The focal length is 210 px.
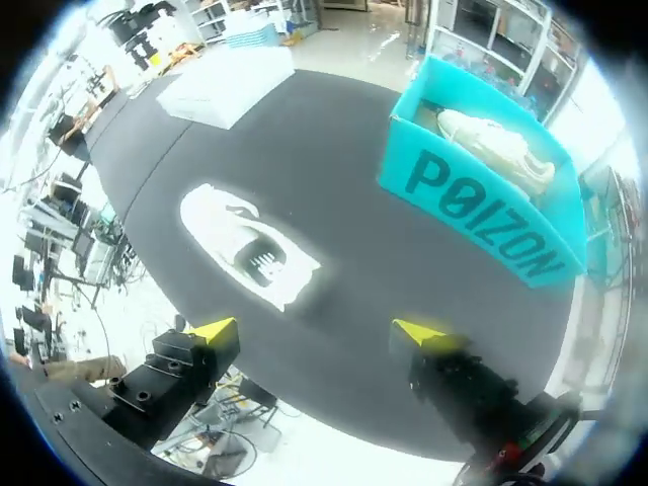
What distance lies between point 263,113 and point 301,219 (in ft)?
1.03

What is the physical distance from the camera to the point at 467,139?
0.30 m

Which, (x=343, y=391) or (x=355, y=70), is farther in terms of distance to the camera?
(x=355, y=70)

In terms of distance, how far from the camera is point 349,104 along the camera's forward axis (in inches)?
16.57

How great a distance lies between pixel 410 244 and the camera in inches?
12.65

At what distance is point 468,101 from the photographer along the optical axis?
0.970ft

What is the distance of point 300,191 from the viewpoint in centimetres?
36.9

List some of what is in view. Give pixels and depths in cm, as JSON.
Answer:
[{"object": "teal box", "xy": [477, 203], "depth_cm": 23.0}]

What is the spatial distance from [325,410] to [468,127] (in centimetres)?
55.7

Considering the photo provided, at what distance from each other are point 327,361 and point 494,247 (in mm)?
334

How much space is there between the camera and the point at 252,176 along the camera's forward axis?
391 millimetres

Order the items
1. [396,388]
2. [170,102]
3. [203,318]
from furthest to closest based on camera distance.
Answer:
[170,102], [203,318], [396,388]

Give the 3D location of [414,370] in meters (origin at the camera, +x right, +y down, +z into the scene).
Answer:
(0.041, 0.052, 0.072)

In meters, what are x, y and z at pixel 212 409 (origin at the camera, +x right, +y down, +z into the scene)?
(-0.541, 0.843, 0.760)

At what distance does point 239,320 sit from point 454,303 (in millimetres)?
353

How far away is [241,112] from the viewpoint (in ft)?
1.46

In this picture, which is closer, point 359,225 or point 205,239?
point 205,239

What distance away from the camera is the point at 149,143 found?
0.51 m
